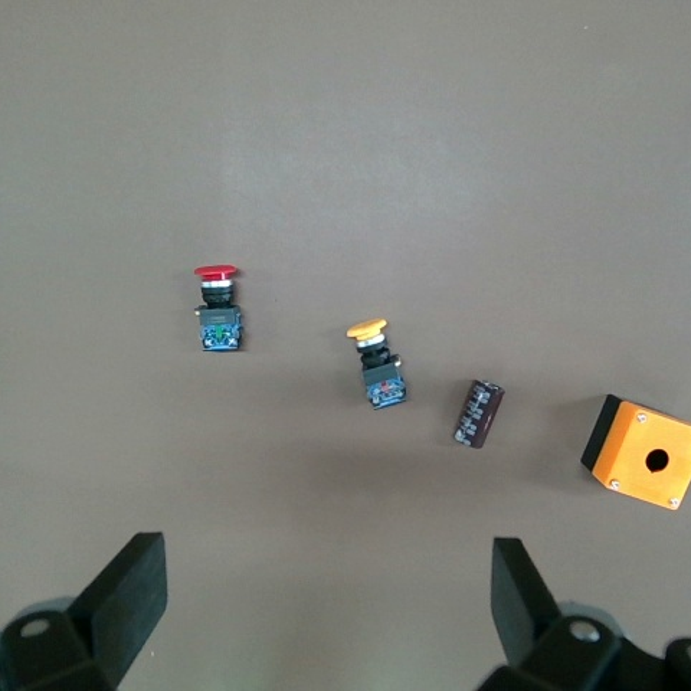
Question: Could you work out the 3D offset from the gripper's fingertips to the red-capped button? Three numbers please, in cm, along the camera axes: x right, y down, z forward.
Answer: (-12.6, -12.8, 34.4)

